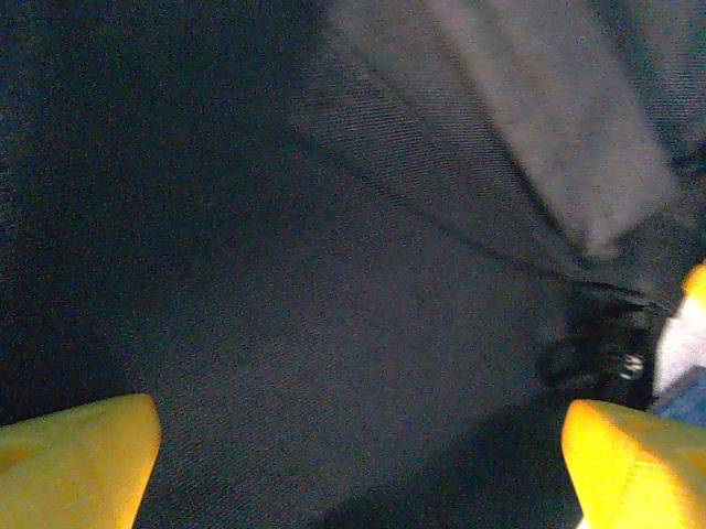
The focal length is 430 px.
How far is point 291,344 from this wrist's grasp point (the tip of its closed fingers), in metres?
0.03

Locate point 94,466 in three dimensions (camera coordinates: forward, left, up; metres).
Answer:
(0.073, 0.045, -0.035)

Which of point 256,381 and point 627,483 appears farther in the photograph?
point 256,381

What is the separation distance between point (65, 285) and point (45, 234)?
0.01 meters

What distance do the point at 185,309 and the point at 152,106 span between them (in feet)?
0.17

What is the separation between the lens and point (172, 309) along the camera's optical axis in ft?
0.35

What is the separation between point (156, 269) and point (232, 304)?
0.067 ft

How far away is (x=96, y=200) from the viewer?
0.324ft

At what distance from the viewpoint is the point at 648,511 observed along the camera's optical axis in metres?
0.07

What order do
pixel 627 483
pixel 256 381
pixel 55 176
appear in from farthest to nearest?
pixel 256 381 → pixel 55 176 → pixel 627 483

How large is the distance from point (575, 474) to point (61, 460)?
9.5 centimetres

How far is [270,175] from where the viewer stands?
0.380 ft

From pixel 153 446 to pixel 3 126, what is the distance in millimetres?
75

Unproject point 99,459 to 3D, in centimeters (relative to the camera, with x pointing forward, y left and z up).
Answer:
(7.5, 4.4, -3.4)

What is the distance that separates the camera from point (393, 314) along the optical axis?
13.4 cm

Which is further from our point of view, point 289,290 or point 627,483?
point 289,290

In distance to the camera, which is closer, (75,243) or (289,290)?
(75,243)

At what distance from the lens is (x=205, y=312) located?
10.9 centimetres

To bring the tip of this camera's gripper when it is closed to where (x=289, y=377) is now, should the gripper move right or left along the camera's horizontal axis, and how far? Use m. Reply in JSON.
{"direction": "left", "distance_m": 0.019}

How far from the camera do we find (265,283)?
0.380ft

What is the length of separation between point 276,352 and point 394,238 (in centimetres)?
4.9

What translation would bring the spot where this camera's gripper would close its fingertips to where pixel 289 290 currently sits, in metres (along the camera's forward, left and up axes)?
(0.026, 0.019, 0.027)

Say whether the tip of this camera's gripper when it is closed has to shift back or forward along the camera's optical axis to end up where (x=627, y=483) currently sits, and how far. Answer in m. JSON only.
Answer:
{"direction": "back", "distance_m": 0.021}

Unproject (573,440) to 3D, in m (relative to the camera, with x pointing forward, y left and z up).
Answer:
(0.091, -0.047, -0.038)

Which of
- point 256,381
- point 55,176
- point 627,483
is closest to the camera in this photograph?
point 627,483

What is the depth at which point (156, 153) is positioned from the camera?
0.10m

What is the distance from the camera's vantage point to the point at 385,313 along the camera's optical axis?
133 mm
